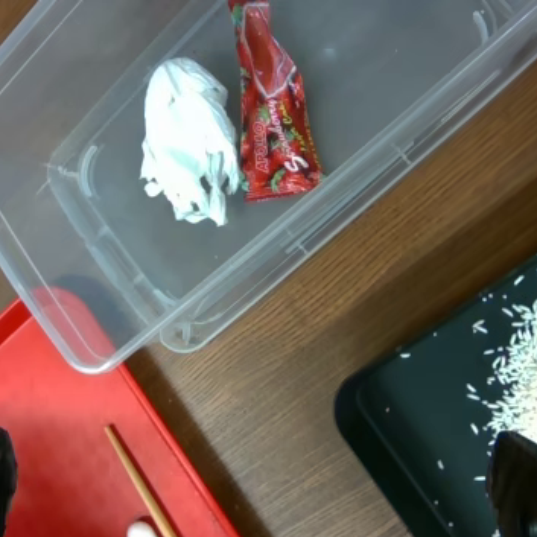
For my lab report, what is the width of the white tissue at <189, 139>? 0.061 metres
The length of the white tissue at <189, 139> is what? 0.100 metres
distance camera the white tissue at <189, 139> 0.319 metres
